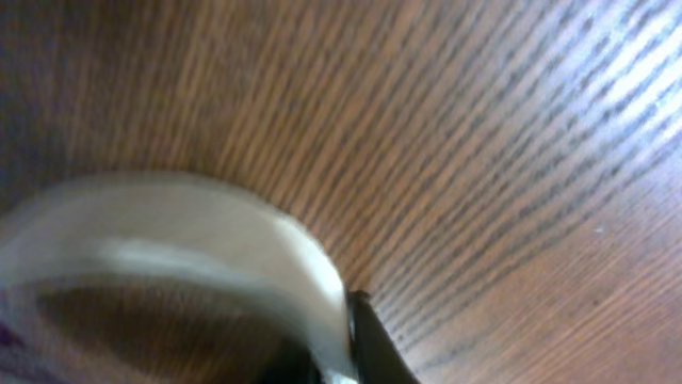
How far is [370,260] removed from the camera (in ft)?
0.28

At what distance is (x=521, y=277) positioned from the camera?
3.49 inches

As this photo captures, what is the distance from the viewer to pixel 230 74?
0.216 ft

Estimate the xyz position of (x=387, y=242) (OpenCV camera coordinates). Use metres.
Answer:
(0.012, 0.013, 0.084)

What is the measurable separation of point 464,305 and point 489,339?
0.02 metres

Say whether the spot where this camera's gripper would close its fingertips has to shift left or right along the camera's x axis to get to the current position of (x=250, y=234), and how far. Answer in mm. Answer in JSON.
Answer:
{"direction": "left", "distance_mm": 18}

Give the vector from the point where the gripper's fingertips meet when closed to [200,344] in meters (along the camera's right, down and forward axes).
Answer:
(-0.040, 0.011, 0.007)

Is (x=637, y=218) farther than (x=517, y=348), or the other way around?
(x=517, y=348)

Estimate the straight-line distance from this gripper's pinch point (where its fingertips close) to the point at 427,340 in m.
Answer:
0.03

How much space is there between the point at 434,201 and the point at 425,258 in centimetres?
1.6

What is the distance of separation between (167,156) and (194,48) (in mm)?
24

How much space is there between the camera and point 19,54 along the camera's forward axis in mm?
65

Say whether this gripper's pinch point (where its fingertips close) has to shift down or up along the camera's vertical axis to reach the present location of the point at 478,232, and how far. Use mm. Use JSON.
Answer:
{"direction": "up", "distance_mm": 25}

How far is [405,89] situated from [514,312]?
0.227ft

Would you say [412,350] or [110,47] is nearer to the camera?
[110,47]

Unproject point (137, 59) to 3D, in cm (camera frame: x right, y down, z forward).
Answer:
(-3.8, -2.5, 6.5)

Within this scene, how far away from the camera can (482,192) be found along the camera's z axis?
7.7 cm

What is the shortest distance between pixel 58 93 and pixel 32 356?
86mm

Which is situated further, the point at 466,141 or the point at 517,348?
the point at 517,348

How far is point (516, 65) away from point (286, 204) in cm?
5.5

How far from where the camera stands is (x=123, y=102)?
6.9cm

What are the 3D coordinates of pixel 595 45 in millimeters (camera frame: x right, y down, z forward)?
(48, -27, 63)

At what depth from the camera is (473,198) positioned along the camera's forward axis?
0.256 feet

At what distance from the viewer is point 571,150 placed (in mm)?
73

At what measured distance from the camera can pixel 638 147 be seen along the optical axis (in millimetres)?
72
